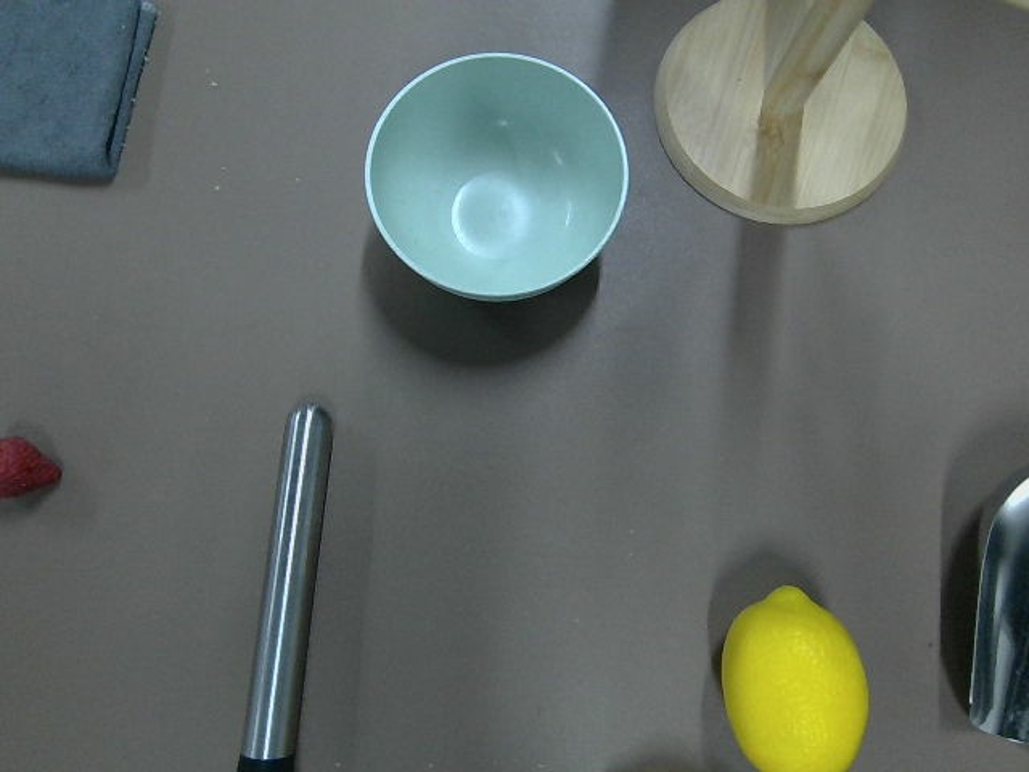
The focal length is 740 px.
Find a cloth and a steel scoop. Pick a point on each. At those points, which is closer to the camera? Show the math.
Cloth: at (73, 55), depth ≈ 44.0 cm
Steel scoop: at (999, 700), depth ≈ 37.4 cm
Compare the depths: 37.4 < 44.0
Closer to the camera: steel scoop
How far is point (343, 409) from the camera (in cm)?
40.9
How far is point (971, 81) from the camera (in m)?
0.454
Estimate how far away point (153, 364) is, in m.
0.414
